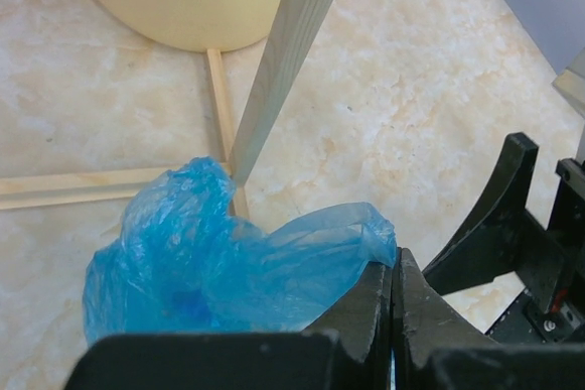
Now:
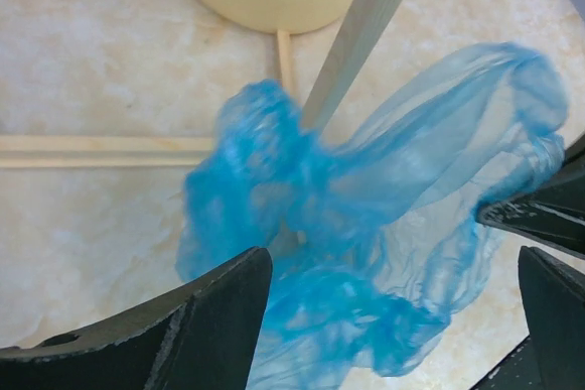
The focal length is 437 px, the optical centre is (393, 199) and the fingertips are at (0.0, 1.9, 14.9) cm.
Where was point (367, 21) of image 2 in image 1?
[285, 53]
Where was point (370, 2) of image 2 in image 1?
[286, 33]
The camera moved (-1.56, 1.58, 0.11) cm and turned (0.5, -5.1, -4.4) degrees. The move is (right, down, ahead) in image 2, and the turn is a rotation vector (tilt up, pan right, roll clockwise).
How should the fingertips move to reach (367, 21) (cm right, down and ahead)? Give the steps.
Same point in image 1: (285, 53)
Lens distortion: small
Corrected for the turn = (285, 53) rotated by (-0.5, 5.1, 4.4) degrees = (337, 53)
Shift in y = 53 − 21 = 32 px
Pixels from centre = 53 − 199 = -146 px
Depth = (focal length × move down − pixels from centre × move ahead) ÷ shift = (437 × 1.58 − (-146) × 0.11) ÷ 32 = (690.46 − (-16.06)) ÷ 32 = 706.52 ÷ 32 = 22.1 cm
Right of the camera = (x − centre x) × depth ÷ focal length = (367 − 393) × 22.1 ÷ 437 = -1.3 cm
Down from the camera = (y − centre y) × depth ÷ focal length = (21 − 199) × 22.1 ÷ 437 = -9.0 cm
From the fingertips = (right, down, depth) − fingertips = (-1.3, -9.0, 22.1) − (0.0, 1.9, 14.9) = (-1.3, -10.9, 7.2) cm
Would closing now pinch that exact spot? no
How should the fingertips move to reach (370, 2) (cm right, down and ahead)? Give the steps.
Same point in image 1: (286, 33)
Lens distortion: small
Corrected for the turn = (286, 33) rotated by (-0.5, 5.1, 4.4) degrees = (339, 34)
Shift in y = 34 − 2 = 32 px
Pixels from centre = 34 − 199 = -165 px
Depth = (focal length × move down − pixels from centre × move ahead) ÷ shift = (437 × 1.58 − (-165) × 0.11) ÷ 32 = (690.46 − (-18.15)) ÷ 32 = 708.61 ÷ 32 = 22.1 cm
Right of the camera = (x − centre x) × depth ÷ focal length = (370 − 393) × 22.1 ÷ 437 = -1.2 cm
Down from the camera = (y − centre y) × depth ÷ focal length = (2 − 199) × 22.1 ÷ 437 = -10.0 cm
From the fingertips = (right, down, depth) − fingertips = (-1.2, -10.0, 22.1) − (0.0, 1.9, 14.9) = (-1.2, -11.9, 7.2) cm
Would closing now pinch that exact spot? no
